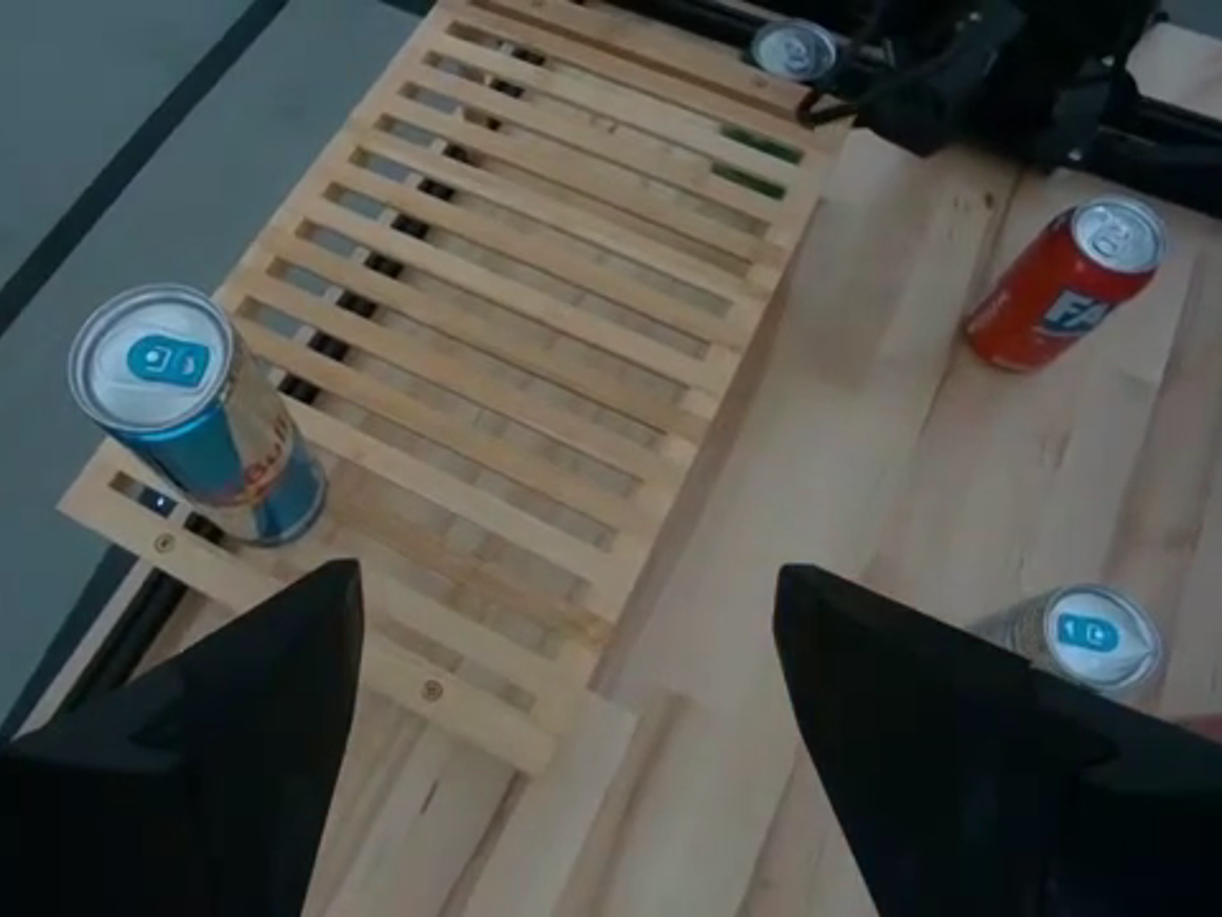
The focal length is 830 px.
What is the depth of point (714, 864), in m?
0.471
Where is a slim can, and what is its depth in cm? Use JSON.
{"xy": [166, 380], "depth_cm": 25.1}
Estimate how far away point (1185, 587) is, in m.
0.527
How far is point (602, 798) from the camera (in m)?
0.484
